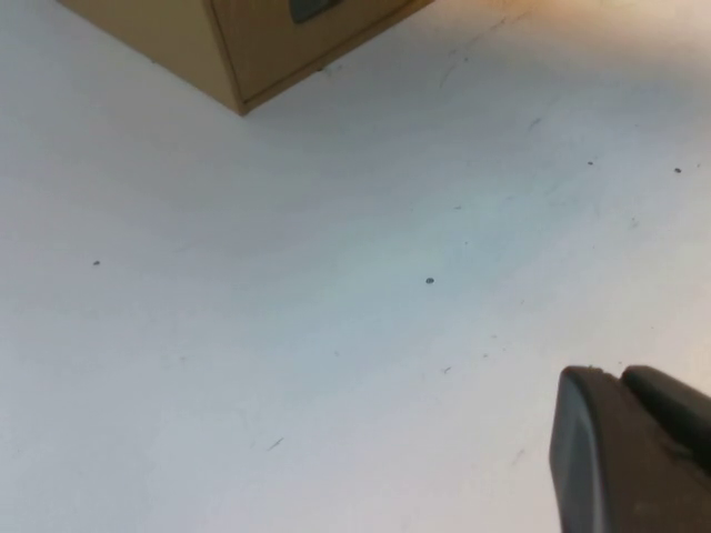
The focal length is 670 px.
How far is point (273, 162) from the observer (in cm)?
33.6

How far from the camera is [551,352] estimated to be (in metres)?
0.246

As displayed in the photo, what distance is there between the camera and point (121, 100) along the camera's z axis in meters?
0.391

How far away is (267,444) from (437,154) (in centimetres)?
16.5

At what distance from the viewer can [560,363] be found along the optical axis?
0.243m

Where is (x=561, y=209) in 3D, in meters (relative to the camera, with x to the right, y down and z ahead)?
(0.092, -0.029, 0.292)

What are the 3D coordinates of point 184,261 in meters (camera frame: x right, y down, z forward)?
(-0.072, -0.006, 0.297)

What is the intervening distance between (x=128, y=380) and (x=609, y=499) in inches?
8.49

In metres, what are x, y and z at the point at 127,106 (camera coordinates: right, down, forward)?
(-0.126, -0.097, 0.386)

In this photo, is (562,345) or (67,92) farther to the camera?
(67,92)

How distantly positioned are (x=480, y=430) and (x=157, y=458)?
112mm

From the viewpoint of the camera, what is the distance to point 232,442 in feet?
0.775

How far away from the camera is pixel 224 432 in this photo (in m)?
0.239

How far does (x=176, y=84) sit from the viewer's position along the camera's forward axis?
39.6 cm

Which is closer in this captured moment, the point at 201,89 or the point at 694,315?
the point at 694,315

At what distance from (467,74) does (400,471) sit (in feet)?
0.747

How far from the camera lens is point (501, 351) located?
0.815ft

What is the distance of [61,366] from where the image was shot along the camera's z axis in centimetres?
26.6

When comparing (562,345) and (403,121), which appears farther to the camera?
(403,121)

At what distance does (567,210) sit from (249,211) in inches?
5.60

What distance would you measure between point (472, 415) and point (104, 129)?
260 mm
